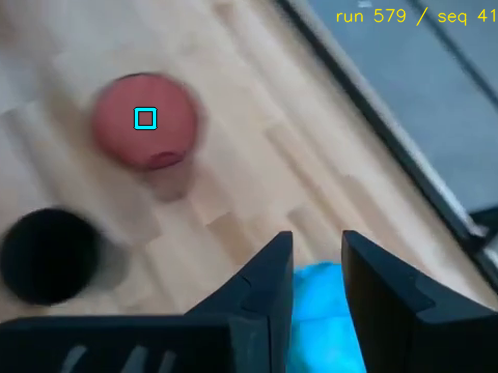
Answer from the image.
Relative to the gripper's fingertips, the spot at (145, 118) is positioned 13.9 cm to the left, 0.8 cm up and 20.7 cm forward.
